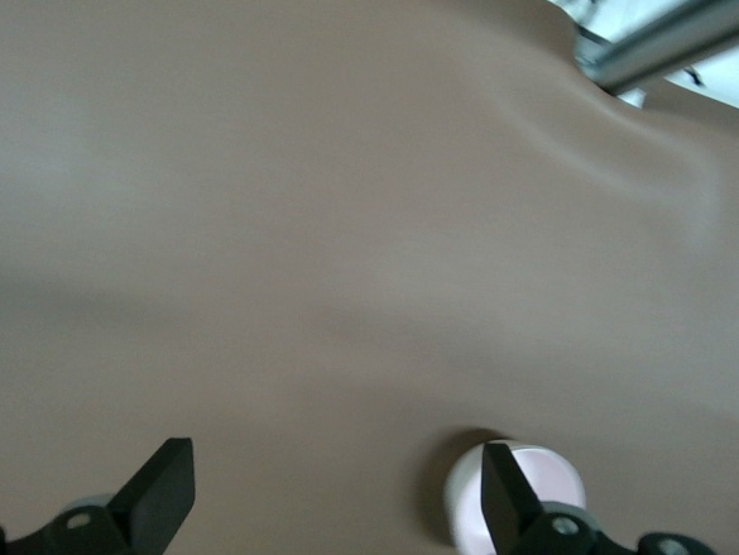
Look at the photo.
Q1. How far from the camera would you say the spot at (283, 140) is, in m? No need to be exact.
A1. 0.41 meters

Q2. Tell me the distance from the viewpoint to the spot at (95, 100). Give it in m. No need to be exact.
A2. 0.38 meters

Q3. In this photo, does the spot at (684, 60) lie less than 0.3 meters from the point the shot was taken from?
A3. no

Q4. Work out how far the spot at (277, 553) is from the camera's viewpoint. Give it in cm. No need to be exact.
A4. 42 centimeters

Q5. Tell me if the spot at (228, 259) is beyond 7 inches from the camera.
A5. yes

